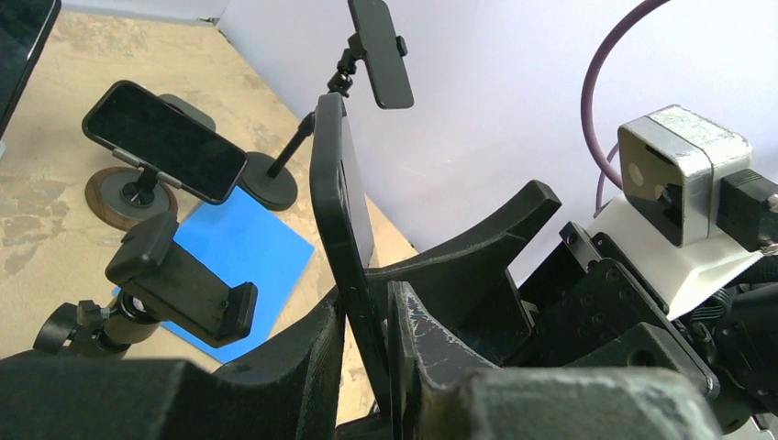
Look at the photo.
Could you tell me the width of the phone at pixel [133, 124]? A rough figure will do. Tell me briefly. The breadth of the phone at pixel [133, 124] is about 0.07 m.
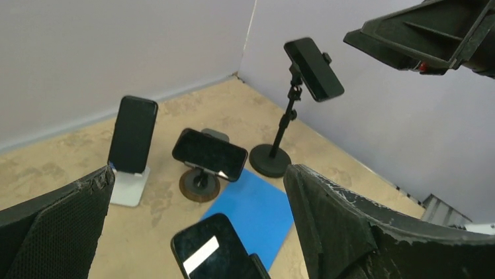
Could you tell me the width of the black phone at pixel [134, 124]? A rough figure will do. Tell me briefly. The breadth of the black phone at pixel [134, 124] is about 0.07 m.
